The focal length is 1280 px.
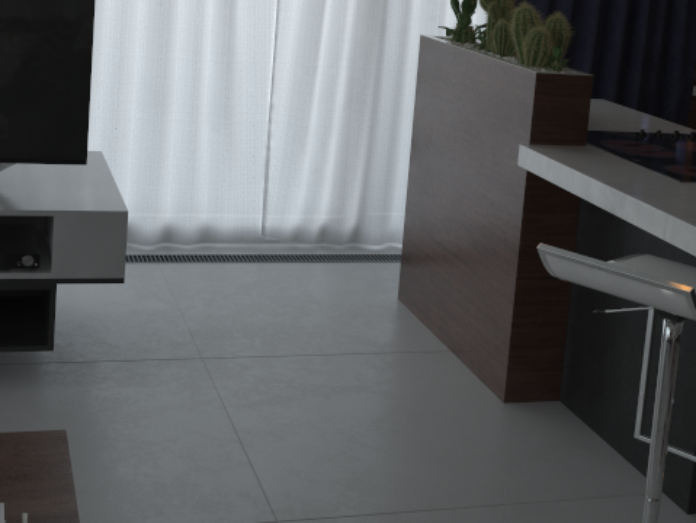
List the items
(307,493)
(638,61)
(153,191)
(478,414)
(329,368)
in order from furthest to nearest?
1. (638,61)
2. (153,191)
3. (329,368)
4. (478,414)
5. (307,493)

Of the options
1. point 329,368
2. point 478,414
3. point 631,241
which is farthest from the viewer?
point 329,368

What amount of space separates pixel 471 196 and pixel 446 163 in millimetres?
252

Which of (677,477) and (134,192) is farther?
(134,192)

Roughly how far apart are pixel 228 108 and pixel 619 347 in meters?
2.19

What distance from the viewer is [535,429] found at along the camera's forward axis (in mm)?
3575

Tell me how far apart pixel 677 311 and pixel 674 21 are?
3.31 m

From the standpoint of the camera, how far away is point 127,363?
387cm

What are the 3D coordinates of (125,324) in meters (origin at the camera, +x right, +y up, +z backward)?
(-0.70, -0.19, -4.22)

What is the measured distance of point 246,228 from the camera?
17.2ft

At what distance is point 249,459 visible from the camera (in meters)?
3.27

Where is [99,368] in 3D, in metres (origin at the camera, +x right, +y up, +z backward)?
(-0.71, -0.30, -3.82)

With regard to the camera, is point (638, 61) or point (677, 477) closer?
point (677, 477)

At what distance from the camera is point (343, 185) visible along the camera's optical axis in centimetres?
530

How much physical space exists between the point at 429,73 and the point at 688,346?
1631 millimetres

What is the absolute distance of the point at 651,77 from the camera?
549 cm

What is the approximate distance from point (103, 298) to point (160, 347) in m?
0.53

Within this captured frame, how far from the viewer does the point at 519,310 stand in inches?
145

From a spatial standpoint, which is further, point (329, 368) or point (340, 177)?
point (340, 177)

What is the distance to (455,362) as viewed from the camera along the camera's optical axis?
4.07 m

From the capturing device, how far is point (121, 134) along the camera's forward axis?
16.4 ft

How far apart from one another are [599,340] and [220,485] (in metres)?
1.12

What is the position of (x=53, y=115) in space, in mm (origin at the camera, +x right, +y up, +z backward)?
(-818, 409, -3626)
